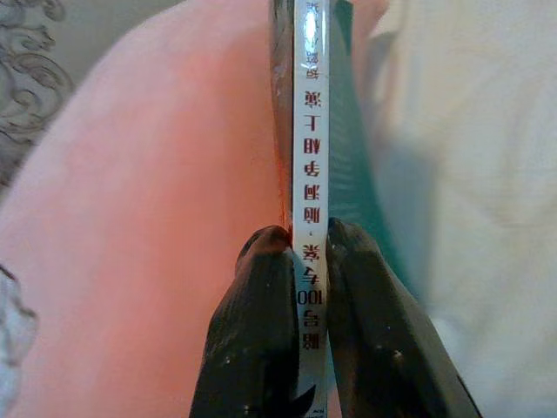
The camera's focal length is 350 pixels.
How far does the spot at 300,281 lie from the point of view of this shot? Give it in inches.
Roughly 3.4 in from the viewpoint.
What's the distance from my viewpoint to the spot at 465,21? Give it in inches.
11.6 in.
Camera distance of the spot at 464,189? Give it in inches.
Close to 8.4 in.
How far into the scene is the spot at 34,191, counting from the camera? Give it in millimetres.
203 mm.
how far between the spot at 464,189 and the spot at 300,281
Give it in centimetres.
It comes to 16.9 cm.
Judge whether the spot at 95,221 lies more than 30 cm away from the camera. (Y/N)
N
